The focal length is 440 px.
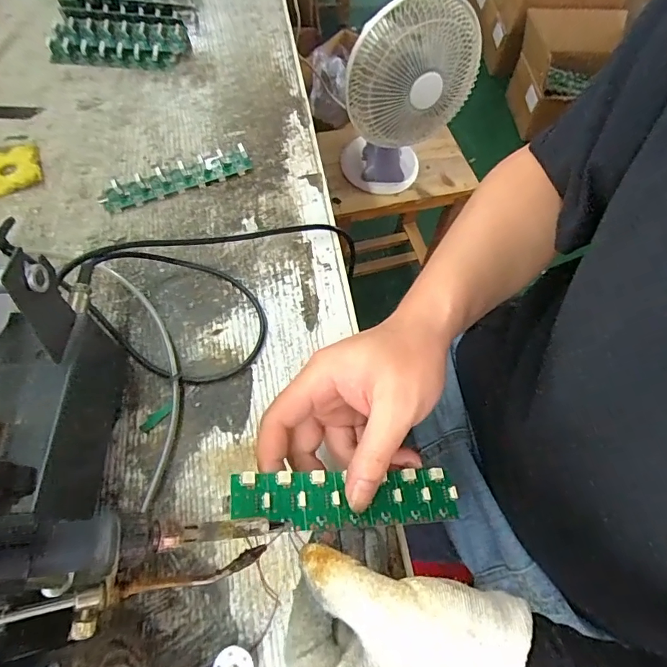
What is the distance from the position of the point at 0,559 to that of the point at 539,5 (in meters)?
1.683

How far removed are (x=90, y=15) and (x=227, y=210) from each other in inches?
11.60

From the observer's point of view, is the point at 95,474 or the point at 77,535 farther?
the point at 95,474

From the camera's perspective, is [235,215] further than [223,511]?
Yes

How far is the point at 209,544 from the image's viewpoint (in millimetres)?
285

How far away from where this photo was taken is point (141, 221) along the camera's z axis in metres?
0.399

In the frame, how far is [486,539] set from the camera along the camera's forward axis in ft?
1.381

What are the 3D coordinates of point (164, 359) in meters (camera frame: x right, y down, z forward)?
(-0.130, 0.020, 0.340)

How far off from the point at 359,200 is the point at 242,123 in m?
0.401

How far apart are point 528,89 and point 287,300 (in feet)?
4.467

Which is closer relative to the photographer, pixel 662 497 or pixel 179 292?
pixel 662 497

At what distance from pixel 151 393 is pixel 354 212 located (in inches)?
23.08

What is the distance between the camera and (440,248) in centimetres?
35.0

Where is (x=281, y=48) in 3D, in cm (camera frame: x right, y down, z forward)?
(-6.0, -33.0, 51.2)

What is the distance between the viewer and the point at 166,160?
0.431 m

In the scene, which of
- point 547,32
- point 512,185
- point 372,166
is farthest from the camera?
point 547,32

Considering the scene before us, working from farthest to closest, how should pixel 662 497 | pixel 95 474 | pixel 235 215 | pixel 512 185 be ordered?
pixel 235 215 → pixel 512 185 → pixel 95 474 → pixel 662 497

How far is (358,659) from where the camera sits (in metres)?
0.201

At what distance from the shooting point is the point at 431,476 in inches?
10.90

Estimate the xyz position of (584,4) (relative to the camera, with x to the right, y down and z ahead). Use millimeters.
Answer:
(741, -972, 1310)

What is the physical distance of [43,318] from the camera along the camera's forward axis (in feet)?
0.831

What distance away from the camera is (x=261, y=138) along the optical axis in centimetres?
44.8

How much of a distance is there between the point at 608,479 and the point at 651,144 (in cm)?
21.0
